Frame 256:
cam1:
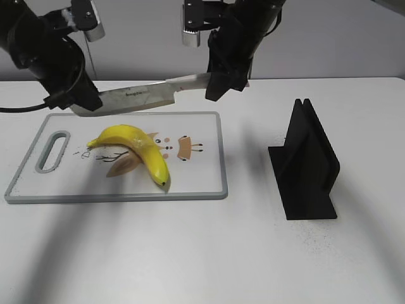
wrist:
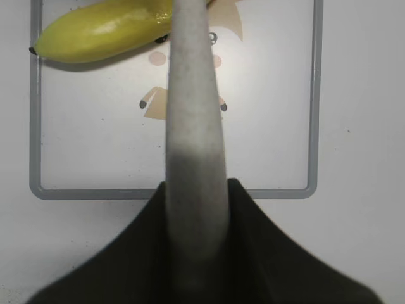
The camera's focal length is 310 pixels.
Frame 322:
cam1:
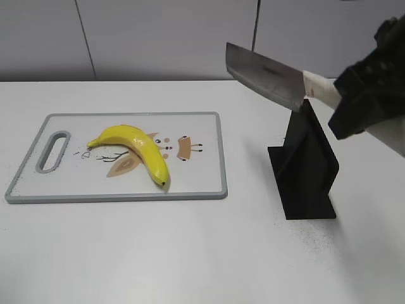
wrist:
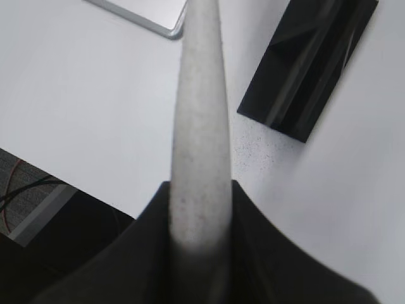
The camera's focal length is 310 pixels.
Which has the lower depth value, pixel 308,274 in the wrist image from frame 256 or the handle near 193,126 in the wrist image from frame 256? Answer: pixel 308,274 in the wrist image from frame 256
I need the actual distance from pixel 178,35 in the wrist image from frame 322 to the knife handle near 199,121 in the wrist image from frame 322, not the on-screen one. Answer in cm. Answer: about 27.0 cm
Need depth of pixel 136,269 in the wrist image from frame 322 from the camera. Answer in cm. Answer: about 6.6 cm
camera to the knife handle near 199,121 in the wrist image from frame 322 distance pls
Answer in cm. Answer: about 8.8 cm
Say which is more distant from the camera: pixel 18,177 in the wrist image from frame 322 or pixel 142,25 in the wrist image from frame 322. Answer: pixel 18,177 in the wrist image from frame 322
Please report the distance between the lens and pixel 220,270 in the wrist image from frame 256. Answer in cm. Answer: about 8.9 cm
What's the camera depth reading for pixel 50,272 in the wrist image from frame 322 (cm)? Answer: about 53.9 cm
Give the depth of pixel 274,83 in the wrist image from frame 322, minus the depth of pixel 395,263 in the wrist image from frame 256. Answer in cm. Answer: 5.4 cm
